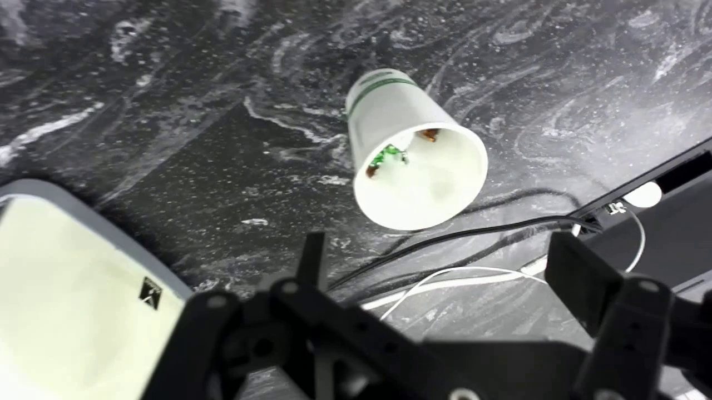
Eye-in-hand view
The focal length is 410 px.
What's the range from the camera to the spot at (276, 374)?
0.620 metres
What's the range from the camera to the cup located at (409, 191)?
0.297 metres
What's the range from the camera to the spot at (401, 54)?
0.323 metres
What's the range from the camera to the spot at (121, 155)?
0.329 metres
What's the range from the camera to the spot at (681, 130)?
0.454 metres
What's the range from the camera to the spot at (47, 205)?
0.312 metres
